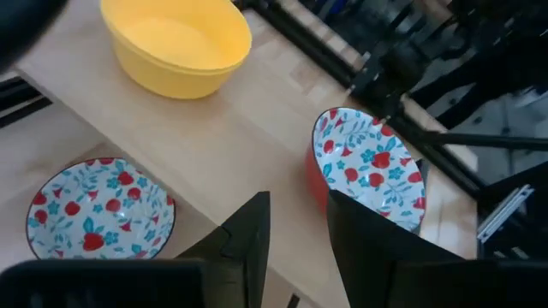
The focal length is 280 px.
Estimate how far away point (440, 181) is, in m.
0.638
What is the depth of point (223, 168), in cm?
23.0
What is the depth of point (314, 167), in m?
0.206
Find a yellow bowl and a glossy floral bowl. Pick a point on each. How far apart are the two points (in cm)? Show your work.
Yellow bowl: pixel (181, 38), depth: about 26.0 cm
Glossy floral bowl: pixel (101, 215), depth: about 29.8 cm
Gap in the image plane: about 20.1 cm
Depth gap = 29.8 - 26.0 = 3.8 cm
Straight-line distance = sqrt(gap in the image plane^2 + depth gap^2) = sqrt(20.1^2 + 3.8^2) = 20.5 cm
